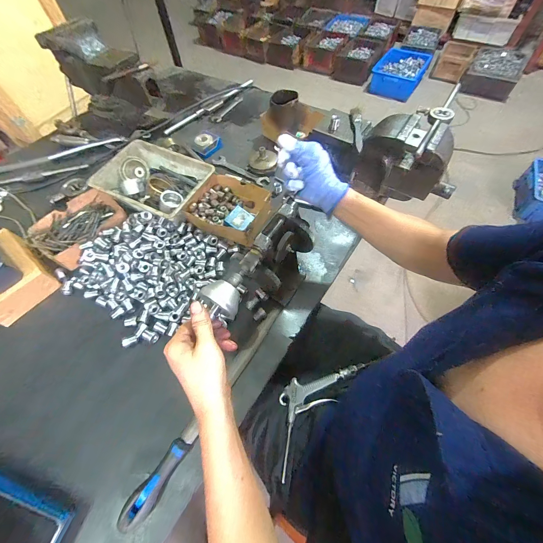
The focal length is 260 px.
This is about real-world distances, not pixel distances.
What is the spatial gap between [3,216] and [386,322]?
1274 millimetres

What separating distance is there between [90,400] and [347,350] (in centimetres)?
48.5

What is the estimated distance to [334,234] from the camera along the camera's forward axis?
1.922 feet

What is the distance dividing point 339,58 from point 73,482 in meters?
2.767

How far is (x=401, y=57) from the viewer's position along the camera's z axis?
2076 millimetres

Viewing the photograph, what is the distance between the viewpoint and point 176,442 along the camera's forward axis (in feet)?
1.239

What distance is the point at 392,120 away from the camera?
1.781ft

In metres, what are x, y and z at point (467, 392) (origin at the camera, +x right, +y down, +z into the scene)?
(0.145, 0.090, 0.193)

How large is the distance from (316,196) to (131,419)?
467 millimetres

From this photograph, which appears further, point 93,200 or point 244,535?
point 93,200

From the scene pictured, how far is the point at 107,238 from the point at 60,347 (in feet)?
0.736

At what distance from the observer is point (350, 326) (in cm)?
56.3

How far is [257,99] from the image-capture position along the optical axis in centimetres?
87.9

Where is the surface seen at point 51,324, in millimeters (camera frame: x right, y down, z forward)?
(-425, 103, 506)

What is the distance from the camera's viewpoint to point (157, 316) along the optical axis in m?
0.486

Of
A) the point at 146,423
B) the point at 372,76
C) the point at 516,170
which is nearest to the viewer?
the point at 146,423

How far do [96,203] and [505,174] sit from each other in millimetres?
2122

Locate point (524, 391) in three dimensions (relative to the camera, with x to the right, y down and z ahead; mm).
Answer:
(160, 76, 165)

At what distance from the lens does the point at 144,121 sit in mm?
864

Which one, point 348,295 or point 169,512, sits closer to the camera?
point 169,512

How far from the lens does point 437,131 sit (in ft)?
1.676

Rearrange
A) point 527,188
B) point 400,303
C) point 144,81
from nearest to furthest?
point 144,81
point 400,303
point 527,188
